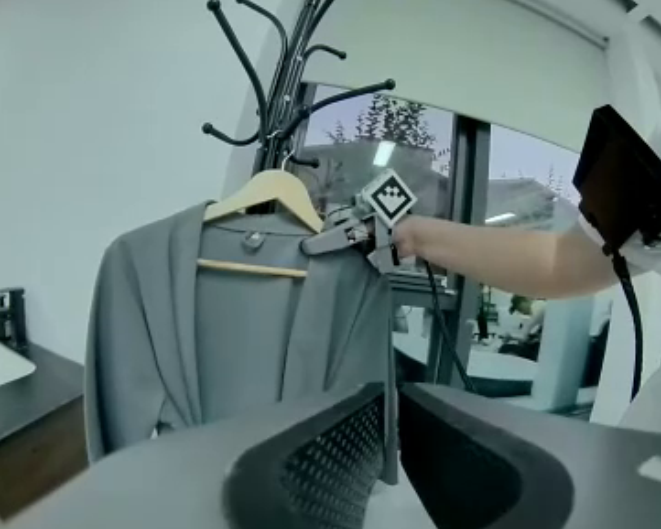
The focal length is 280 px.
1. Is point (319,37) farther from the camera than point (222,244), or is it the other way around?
point (319,37)
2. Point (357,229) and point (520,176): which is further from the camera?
point (520,176)
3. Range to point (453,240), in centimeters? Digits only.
41.9
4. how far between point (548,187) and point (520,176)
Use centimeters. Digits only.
15.1
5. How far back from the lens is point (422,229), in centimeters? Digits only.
44.0
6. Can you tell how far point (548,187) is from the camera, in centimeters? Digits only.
89.4
